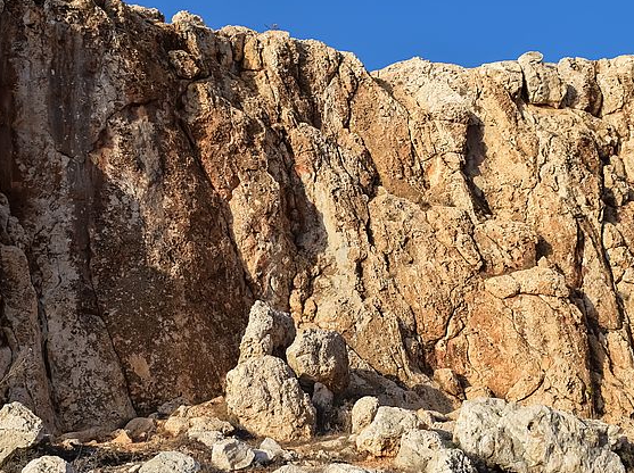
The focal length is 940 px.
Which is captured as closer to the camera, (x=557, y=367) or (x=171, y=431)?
(x=171, y=431)

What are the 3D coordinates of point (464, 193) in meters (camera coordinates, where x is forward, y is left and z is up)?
(21.00, -3.23, 0.93)

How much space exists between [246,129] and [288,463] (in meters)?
8.99

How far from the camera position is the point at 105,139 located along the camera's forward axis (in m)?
17.7

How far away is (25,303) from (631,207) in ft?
46.2

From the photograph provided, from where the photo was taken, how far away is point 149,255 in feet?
56.2

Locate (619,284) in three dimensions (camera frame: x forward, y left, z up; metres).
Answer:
(21.15, -6.63, -1.08)

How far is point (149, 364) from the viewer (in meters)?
16.4

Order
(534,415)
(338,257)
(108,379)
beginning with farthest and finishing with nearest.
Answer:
(338,257) > (108,379) > (534,415)

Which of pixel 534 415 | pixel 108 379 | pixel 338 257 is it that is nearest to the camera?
pixel 534 415

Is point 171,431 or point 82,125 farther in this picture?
point 82,125

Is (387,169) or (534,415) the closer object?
(534,415)

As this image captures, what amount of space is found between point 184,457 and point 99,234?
700 cm

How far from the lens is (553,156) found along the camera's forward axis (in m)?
21.9

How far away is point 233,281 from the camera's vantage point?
59.5ft

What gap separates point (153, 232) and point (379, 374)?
4986mm

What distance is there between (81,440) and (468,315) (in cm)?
866

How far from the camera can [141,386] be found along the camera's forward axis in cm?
1620

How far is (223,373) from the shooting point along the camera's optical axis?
17.0 meters

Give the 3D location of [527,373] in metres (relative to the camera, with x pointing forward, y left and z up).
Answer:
(18.49, -4.08, -2.67)

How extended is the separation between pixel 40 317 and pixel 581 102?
1445 cm

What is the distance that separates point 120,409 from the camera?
15.7m

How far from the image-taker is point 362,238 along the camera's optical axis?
19595 millimetres
